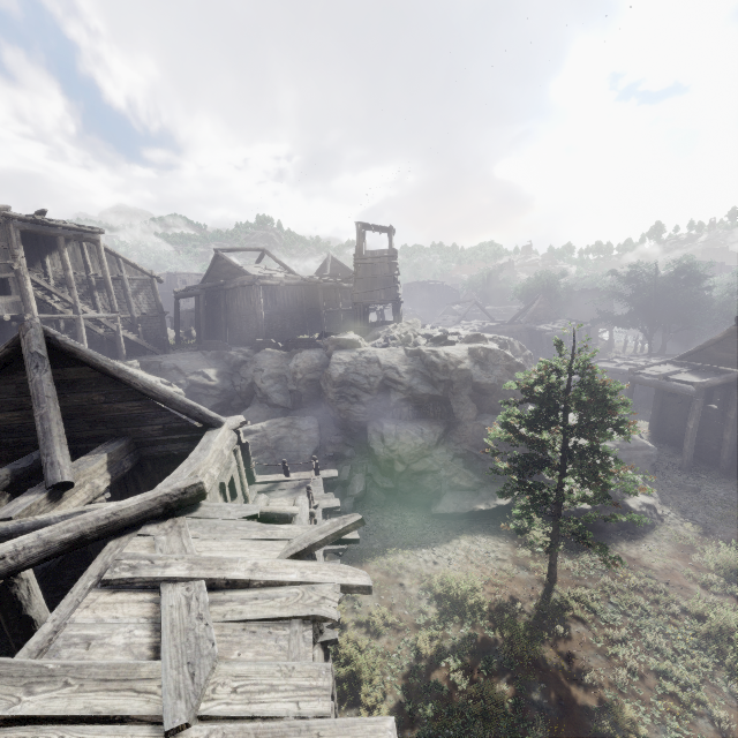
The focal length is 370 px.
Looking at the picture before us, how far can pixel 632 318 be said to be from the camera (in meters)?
43.2

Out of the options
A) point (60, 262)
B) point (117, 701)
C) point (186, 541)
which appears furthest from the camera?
point (60, 262)

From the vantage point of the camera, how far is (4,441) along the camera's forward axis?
32.3ft

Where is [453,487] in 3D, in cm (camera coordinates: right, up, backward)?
(375, -523, -1633)

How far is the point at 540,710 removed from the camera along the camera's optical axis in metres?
8.36

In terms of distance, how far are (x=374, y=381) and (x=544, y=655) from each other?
12.7 m

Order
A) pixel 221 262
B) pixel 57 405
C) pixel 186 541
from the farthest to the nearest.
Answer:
pixel 221 262 → pixel 57 405 → pixel 186 541

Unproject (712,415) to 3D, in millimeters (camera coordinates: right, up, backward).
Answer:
(18637, -2537, -20047)

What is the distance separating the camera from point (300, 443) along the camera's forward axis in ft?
62.1

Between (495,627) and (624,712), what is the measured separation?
3.08 metres

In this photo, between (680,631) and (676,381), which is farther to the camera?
(676,381)

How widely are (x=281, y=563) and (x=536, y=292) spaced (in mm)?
58672

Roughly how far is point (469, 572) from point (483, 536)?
2719mm

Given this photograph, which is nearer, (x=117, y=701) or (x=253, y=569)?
(x=117, y=701)

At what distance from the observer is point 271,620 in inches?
167

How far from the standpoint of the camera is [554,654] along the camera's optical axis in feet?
31.7

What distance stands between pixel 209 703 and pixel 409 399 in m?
16.1

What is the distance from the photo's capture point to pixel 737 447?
18.7 m

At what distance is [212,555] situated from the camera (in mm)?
5188

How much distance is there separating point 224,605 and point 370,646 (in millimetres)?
7535

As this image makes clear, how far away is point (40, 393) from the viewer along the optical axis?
8141mm

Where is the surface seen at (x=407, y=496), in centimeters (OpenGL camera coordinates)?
(174, -575, -1666)

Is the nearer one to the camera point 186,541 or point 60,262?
point 186,541
